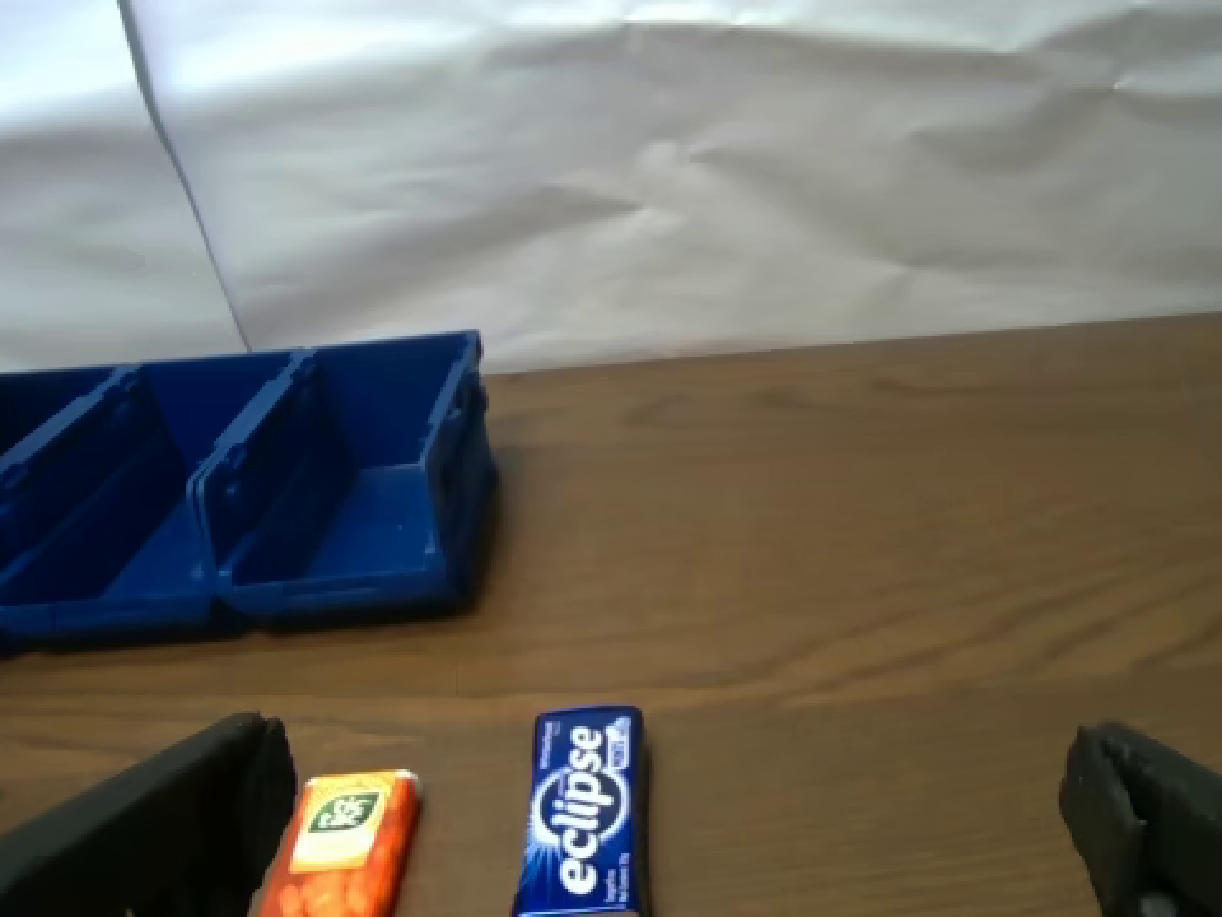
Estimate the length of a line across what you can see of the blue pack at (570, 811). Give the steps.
True size ≈ 3.7 cm
Edge pixels: (528, 811), (647, 811)
Apparent size = 647 − 528 = 119 px
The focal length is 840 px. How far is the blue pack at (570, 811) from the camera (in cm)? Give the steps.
Distance = focal length × true size / apparent size = 840 × 3.7 / 119 = 26.1 cm
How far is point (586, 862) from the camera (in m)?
0.244
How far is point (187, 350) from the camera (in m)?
0.585
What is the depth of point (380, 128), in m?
0.512
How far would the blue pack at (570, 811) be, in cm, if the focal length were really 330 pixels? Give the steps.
Distance = focal length × true size / apparent size = 330 × 3.7 / 119 = 10.3 cm
